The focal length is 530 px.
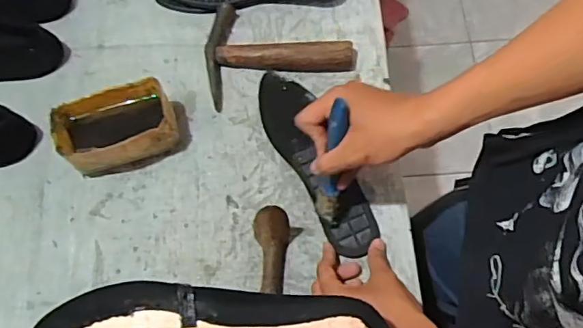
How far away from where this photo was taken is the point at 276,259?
1.805 feet

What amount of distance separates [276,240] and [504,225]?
8.74 inches

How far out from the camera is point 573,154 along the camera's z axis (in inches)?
16.89

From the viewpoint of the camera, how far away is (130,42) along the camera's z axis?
0.69 metres

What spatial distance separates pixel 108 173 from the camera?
624 millimetres

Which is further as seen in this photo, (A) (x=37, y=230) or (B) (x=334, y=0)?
(B) (x=334, y=0)

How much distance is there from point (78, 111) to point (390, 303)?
40.1cm

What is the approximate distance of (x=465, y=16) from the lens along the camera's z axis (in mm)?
1658

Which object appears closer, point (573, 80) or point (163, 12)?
point (573, 80)

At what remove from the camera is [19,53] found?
64.7 centimetres

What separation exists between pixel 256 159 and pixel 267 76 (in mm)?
107

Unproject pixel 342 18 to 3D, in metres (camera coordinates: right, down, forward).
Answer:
(0.066, -0.189, 0.688)

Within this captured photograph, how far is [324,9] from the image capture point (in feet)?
2.27

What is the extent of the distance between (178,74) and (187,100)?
0.04 metres

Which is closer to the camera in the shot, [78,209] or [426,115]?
[426,115]

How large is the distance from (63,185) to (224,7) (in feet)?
0.96

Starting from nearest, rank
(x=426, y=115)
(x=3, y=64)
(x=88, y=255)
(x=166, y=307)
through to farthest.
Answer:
(x=166, y=307)
(x=426, y=115)
(x=88, y=255)
(x=3, y=64)

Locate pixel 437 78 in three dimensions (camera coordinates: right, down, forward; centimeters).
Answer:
(41.4, -24.3, 149.8)

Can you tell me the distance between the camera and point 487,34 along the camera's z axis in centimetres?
161.0

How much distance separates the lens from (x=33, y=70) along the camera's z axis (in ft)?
2.15

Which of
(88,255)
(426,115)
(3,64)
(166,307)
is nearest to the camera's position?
(166,307)

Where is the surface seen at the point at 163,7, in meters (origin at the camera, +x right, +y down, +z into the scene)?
(-0.172, -0.210, 0.708)

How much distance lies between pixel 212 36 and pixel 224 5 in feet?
0.15
